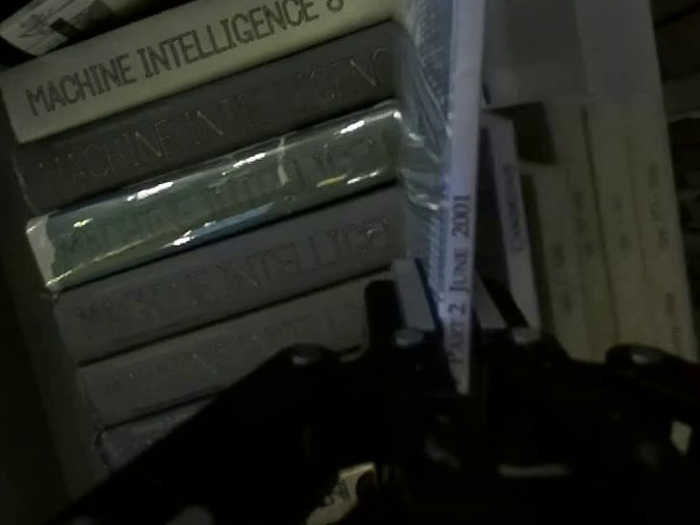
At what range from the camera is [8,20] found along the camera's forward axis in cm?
31.4

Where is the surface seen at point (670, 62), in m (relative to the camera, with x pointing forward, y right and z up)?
(0.499, 0.223, 0.140)

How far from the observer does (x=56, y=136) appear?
36.1cm

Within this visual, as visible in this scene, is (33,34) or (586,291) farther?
(33,34)

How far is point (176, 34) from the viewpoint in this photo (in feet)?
1.162

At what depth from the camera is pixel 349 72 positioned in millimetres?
357

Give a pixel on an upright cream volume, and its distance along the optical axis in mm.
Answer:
[195, 51], 356 mm

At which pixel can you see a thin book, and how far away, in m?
[469,113], 0.130 m

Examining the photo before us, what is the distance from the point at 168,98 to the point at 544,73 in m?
0.193

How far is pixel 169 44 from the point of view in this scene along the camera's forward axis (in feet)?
1.164

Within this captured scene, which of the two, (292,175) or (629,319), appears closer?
(629,319)

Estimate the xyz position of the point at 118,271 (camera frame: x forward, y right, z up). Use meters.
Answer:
(0.377, -0.128, -0.005)

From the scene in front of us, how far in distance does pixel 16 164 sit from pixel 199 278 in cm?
11.5

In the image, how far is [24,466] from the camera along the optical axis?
512mm

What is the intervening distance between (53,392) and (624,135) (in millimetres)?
493

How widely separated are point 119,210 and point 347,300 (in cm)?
13.3

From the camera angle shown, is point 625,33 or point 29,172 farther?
point 29,172

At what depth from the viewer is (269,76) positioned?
0.359m

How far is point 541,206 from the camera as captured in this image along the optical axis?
0.204m
